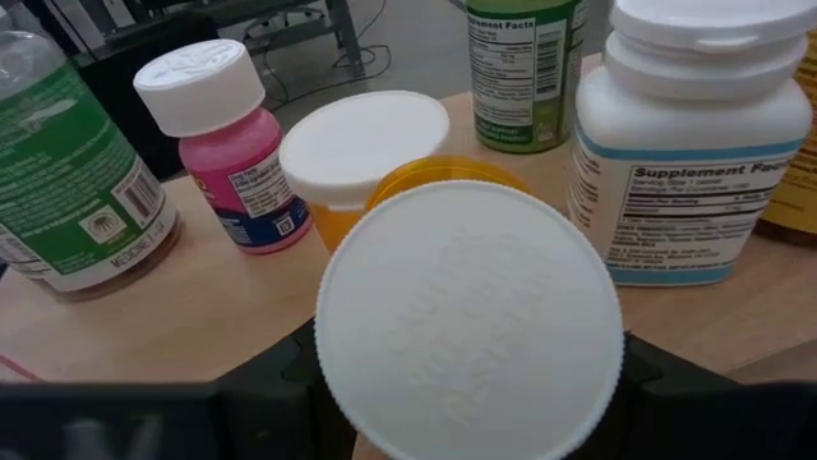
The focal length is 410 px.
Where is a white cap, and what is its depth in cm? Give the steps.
Position in the image: (471, 318)
Opposite edges: (315, 320), (621, 320)
Size in pixels = 621 − 315 = 306 px
Actual size ≈ 4.4 cm
Depth = focal length × actual size / size in pixels = 410 × 4.4 / 306 = 5.9 cm
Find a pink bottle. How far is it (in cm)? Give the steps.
Position in the image: (230, 146)
Opposite edges: (181, 49), (280, 248)
Size in pixels = √((280 − 181)² + (248 − 49)²) = 222 px
Actual size ≈ 8.1 cm
Depth = focal length × actual size / size in pixels = 410 × 8.1 / 222 = 15.0 cm
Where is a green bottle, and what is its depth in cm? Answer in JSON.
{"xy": [524, 64], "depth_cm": 16.7}
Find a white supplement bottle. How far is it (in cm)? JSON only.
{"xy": [691, 141], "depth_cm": 9.5}
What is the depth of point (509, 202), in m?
0.066
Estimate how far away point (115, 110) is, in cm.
164.7
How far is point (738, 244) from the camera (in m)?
0.118
